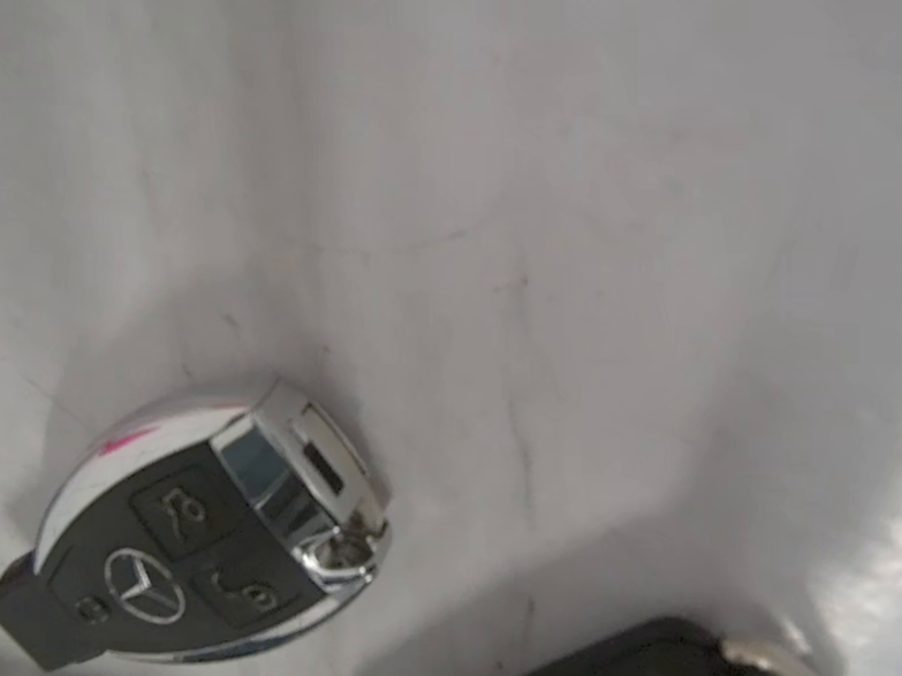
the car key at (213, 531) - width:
1.4 inches.
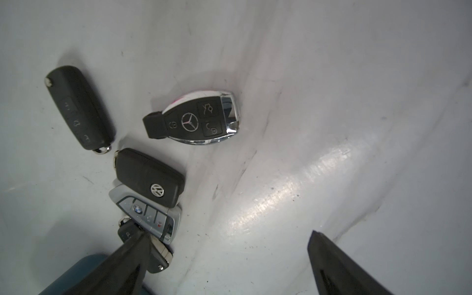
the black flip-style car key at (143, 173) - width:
1.3 inches.
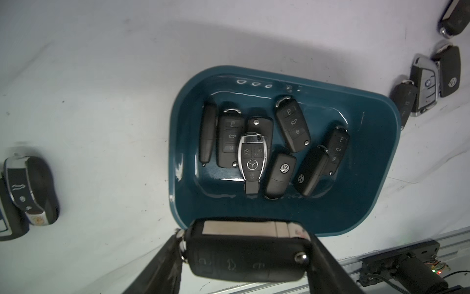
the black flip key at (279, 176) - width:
1.3 inches.
